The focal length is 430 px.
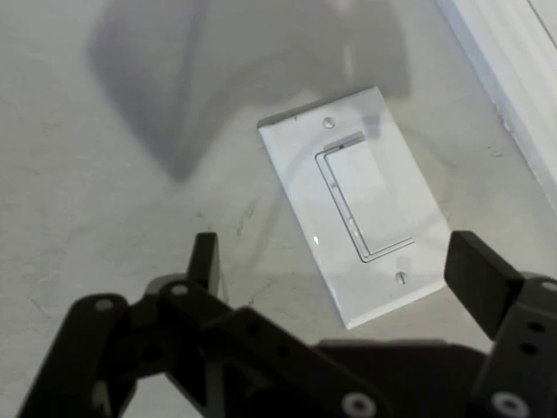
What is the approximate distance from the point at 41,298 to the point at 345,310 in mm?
158

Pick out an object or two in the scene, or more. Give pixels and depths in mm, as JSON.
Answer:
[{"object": "switch", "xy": [358, 205], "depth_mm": 234}, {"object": "plate", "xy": [306, 180], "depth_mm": 235}]

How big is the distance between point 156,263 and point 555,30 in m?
0.300

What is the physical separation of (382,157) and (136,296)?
154mm

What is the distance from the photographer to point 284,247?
23.2cm

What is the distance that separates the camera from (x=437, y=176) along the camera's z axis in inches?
9.93

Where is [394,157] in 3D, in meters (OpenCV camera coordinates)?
(0.065, -0.029, 0.245)

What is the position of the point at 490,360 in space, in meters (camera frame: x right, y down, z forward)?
(0.040, 0.028, 0.082)

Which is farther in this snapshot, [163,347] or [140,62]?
[140,62]

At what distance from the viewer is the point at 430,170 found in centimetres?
25.3

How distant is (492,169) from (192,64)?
0.188m

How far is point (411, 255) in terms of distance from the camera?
0.235 metres

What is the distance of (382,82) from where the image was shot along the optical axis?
262 millimetres

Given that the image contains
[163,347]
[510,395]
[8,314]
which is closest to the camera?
[510,395]

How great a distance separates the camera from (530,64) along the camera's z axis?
0.901 feet

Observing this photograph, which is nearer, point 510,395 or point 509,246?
point 510,395

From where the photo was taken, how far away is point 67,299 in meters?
0.215

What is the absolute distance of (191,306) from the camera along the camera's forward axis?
10.7 cm
